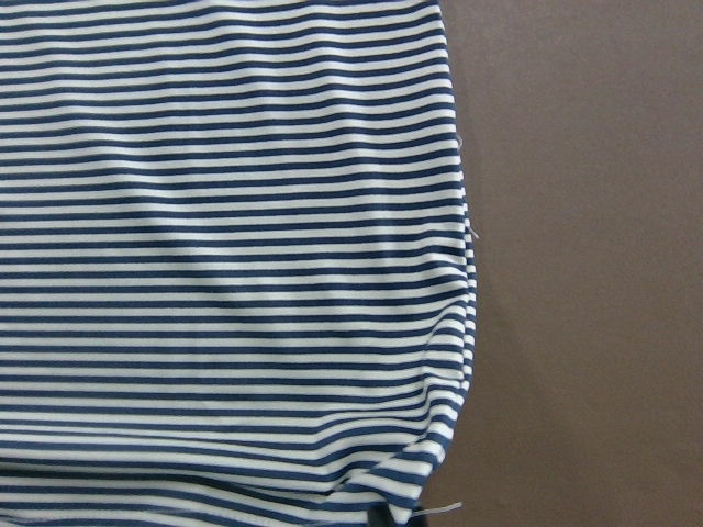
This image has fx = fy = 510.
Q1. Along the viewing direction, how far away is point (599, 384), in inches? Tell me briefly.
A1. It's about 7.7 inches away.

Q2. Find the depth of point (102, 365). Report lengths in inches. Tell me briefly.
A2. It's roughly 8.3 inches from the lens.

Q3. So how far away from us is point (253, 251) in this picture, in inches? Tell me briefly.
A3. 8.3 inches, roughly.

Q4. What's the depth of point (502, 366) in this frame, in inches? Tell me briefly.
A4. I'd say 7.8 inches.

